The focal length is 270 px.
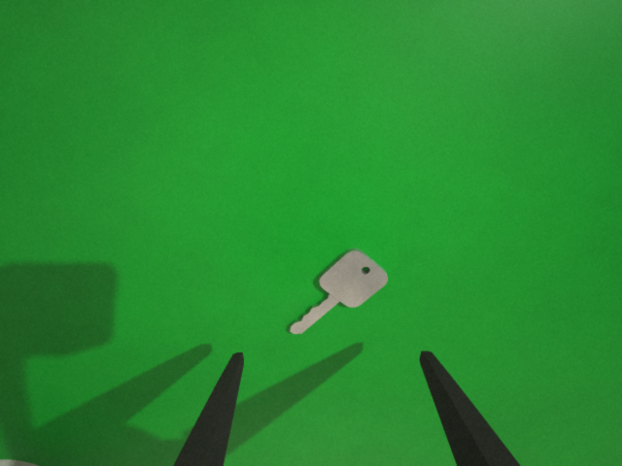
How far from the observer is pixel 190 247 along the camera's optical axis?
0.12 metres

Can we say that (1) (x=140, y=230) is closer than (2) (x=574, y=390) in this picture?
Yes

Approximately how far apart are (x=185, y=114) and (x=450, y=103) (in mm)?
94

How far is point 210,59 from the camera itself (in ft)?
0.29

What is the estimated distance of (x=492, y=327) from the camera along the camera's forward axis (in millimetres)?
140

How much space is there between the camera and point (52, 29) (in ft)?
0.28

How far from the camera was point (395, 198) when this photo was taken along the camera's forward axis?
11.0 cm

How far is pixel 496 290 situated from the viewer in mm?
130

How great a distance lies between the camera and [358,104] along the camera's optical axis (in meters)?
0.10

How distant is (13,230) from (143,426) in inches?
5.69

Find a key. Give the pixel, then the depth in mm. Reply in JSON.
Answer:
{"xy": [344, 285], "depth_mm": 125}

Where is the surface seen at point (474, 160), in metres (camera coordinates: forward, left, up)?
(0.103, -0.063, 0.028)

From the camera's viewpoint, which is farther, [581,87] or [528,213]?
[528,213]

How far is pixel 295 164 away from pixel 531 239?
0.354ft

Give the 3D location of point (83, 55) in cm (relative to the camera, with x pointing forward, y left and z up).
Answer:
(8.8, 7.5, 5.8)

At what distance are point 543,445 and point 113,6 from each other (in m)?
0.33

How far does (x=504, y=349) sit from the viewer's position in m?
0.15

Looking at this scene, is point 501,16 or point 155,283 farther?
point 155,283
